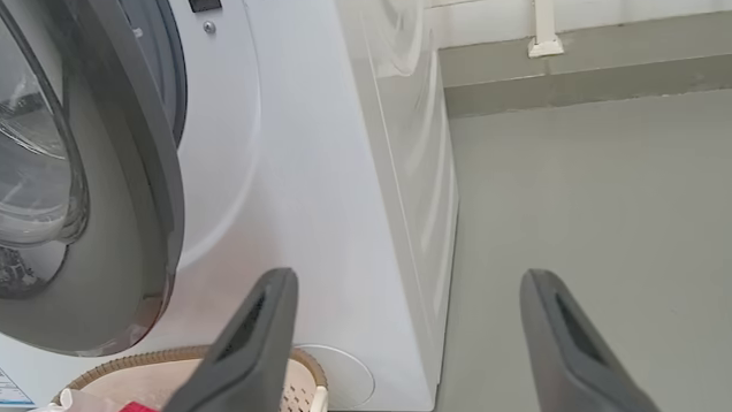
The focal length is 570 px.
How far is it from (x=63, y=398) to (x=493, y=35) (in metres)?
1.15

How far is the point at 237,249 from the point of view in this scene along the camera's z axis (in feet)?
1.62

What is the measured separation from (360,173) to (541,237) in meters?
0.48

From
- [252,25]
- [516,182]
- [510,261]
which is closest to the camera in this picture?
[252,25]

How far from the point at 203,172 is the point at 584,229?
570 mm

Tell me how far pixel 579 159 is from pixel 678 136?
0.18 m

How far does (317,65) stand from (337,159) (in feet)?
0.23

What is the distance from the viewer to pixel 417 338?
52.2 cm

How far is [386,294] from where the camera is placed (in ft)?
1.62

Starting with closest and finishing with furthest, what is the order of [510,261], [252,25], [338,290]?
[252,25]
[338,290]
[510,261]

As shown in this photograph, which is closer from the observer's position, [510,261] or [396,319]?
[396,319]

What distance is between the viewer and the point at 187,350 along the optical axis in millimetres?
574

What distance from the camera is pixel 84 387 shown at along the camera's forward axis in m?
0.57

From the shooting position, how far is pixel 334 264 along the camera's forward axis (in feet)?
1.59

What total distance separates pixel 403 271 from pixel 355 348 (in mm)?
103

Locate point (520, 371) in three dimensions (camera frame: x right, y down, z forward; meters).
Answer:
(0.175, 0.188, 0.626)

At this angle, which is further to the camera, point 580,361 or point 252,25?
point 252,25

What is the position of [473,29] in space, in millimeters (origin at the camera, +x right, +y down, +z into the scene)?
(250, -409, 1336)

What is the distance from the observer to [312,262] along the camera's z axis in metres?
0.49

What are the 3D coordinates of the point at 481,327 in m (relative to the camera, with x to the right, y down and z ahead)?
(0.144, 0.153, 0.696)

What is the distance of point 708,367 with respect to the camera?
57.0cm

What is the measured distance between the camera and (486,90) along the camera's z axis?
3.915 ft

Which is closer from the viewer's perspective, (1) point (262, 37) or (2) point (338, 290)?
(1) point (262, 37)
